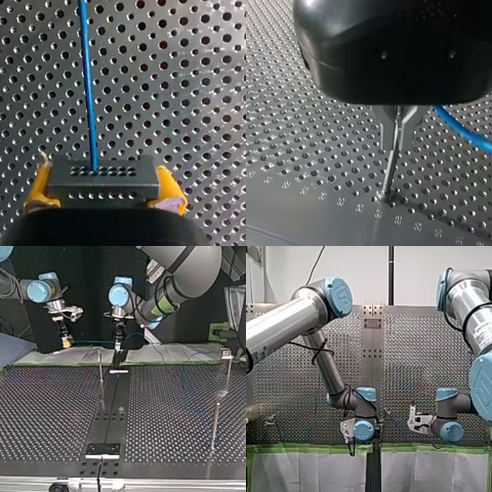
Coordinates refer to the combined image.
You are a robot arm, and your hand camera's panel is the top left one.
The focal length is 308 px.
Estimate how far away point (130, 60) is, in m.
0.315
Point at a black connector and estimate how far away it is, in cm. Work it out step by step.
Location: (126, 188)
Edges: (49, 180), (158, 181)
Apparent span = sqrt((158 - 49)^2 + (181 - 180)^2) = 109 px
Actual span ≈ 4.0 cm
Depth = focal length * actual span / apparent span = 308 * 4.0 / 109 = 11.3 cm
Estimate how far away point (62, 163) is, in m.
0.124
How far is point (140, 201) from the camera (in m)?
0.112
